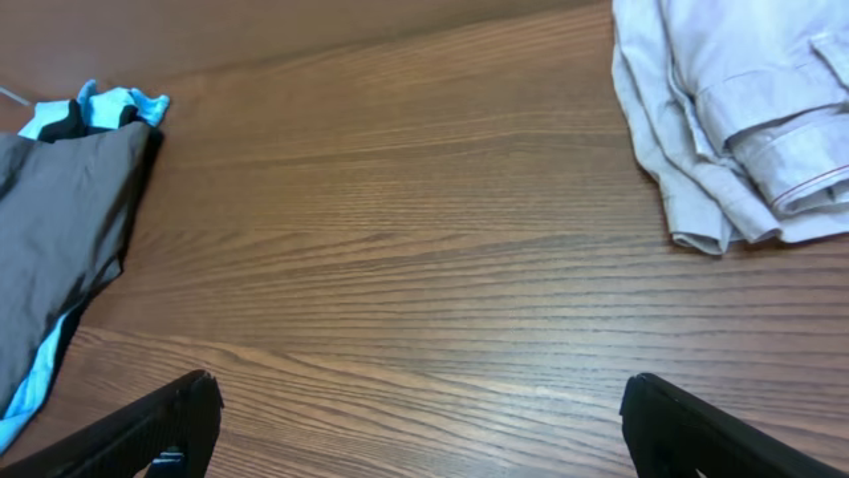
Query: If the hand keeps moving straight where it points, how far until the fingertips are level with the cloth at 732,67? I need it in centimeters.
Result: 23.6 centimeters
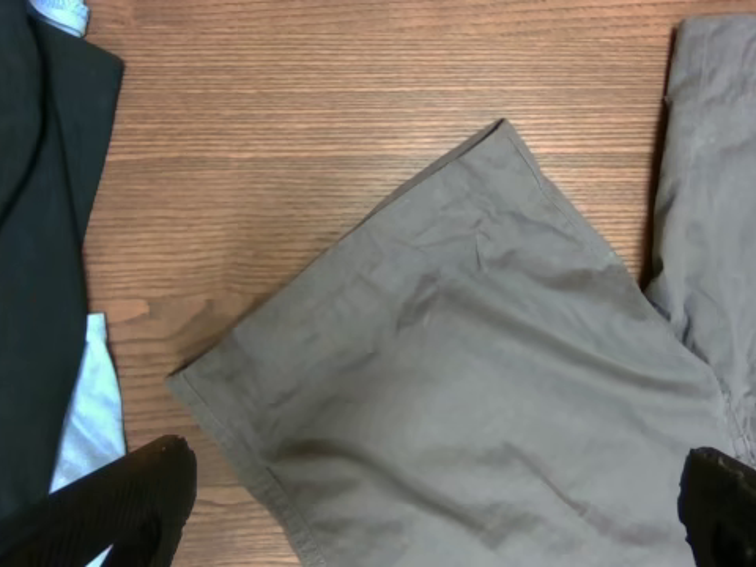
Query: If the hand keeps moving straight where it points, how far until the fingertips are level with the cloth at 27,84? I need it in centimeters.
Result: 23.6 centimeters
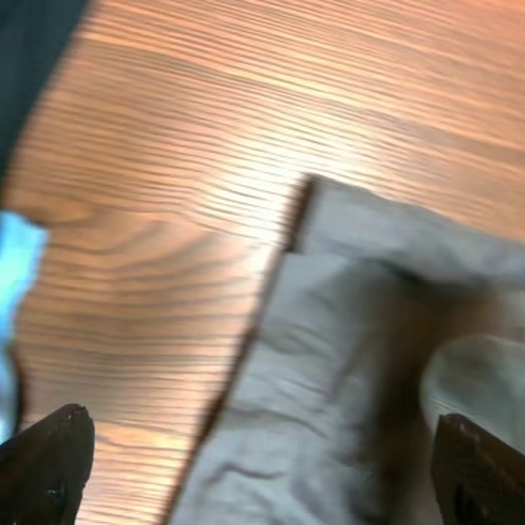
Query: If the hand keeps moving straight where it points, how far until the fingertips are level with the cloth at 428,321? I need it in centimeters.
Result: 18.5 centimeters
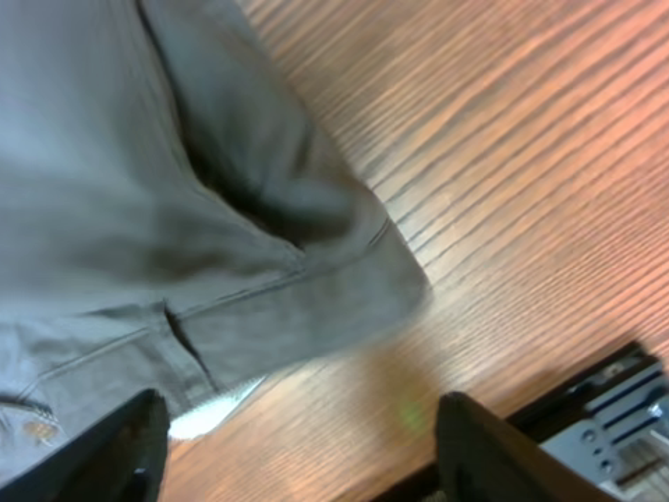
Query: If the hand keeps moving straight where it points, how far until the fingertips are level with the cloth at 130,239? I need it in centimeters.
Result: 10.9 centimeters
